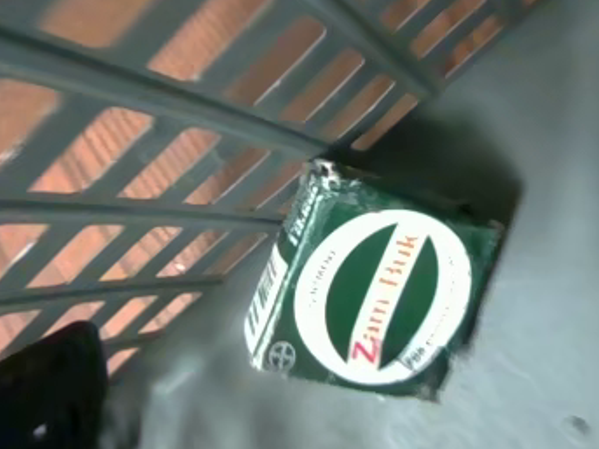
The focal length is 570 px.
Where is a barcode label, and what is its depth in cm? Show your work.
Pixel: (269, 285)
Endpoints: (247, 343), (281, 257)
Apparent size = sqrt((281 - 247)^2 + (343 - 257)^2) = 92 px
True size ≈ 2.9 cm
Depth = focal length * true size / apparent size = 570 * 2.9 / 92 = 18.0 cm
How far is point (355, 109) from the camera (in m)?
0.175
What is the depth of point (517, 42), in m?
0.207
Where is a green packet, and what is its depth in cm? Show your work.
Pixel: (364, 310)
Endpoints: (272, 258), (471, 324)
Apparent size = sqrt((471 - 272)^2 + (324 - 258)^2) = 210 px
True size ≈ 6.8 cm
Depth = focal length * true size / apparent size = 570 * 6.8 / 210 = 18.5 cm
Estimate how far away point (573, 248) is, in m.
0.196
